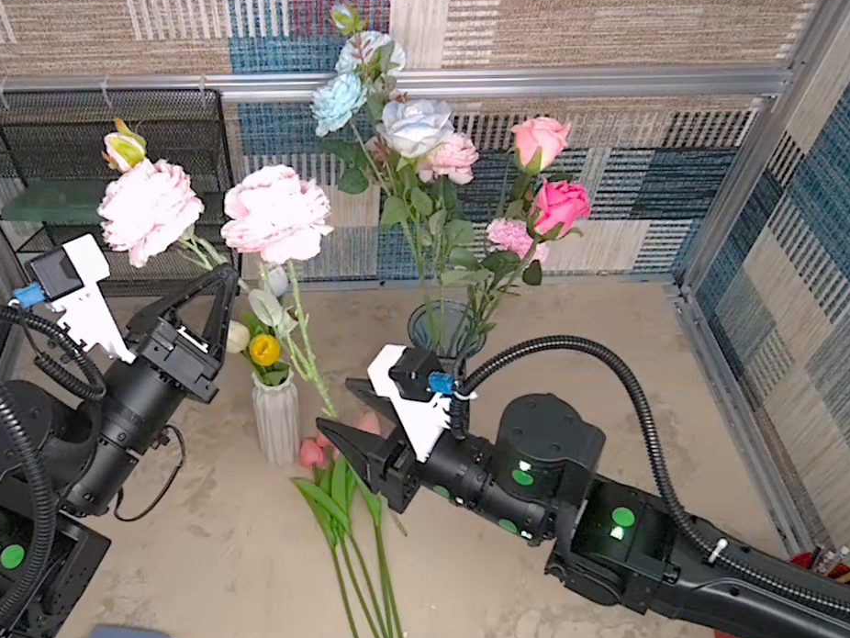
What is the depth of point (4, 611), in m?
0.396
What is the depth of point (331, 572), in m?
0.908
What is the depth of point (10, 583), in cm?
44.0
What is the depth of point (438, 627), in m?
0.862
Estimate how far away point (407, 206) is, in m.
0.802
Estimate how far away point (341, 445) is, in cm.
60.8
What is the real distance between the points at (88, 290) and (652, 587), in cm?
43.4
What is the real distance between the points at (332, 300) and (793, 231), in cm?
70.1
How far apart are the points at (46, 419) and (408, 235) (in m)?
0.544
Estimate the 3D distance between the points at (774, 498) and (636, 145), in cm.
56.0
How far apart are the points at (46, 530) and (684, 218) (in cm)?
115.1
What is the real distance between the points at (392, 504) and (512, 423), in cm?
14.1
